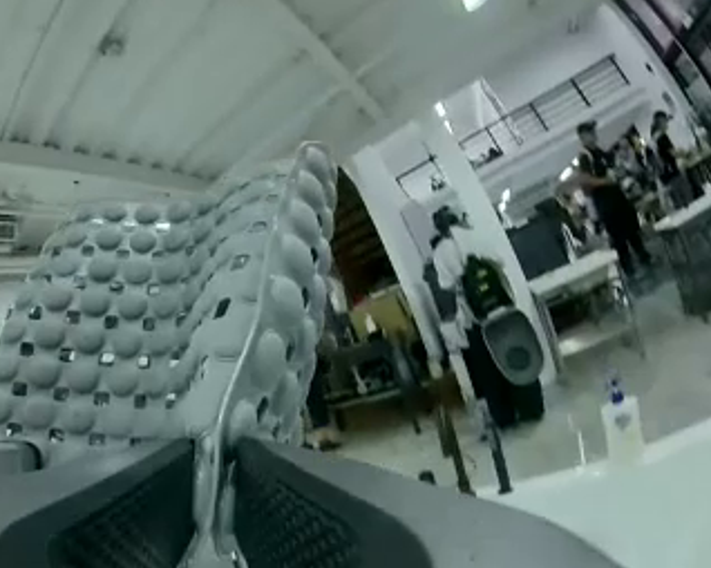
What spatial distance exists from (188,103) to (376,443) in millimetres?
3207

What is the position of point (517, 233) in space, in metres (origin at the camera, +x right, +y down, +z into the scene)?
(1.549, -0.453, 3.316)

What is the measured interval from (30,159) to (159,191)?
1180 mm

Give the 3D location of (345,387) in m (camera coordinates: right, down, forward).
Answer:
(-0.069, 1.056, 3.480)

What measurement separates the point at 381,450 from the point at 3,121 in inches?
148.22

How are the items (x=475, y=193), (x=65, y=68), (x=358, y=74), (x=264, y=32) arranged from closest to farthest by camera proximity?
(x=65, y=68), (x=264, y=32), (x=358, y=74), (x=475, y=193)

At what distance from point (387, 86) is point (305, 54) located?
1086mm

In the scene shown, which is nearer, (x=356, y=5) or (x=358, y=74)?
(x=356, y=5)

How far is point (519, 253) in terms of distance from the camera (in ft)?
10.722

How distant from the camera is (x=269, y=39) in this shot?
6.333 ft

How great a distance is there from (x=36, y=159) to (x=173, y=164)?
50.77 inches

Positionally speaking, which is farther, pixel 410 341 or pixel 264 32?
pixel 410 341

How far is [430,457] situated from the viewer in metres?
2.475

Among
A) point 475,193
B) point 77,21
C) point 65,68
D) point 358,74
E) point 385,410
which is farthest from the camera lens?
point 385,410

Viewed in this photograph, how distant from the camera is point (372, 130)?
3.442 metres

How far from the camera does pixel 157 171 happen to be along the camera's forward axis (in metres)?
2.558

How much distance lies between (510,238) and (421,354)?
1419 mm

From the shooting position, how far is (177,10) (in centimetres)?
137.3

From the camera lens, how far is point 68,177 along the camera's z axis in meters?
1.749

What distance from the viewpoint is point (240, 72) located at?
2090 millimetres

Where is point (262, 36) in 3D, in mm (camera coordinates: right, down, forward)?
(-491, -1638, 1885)

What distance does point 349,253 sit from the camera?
5.219 meters

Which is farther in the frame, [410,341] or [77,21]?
[410,341]
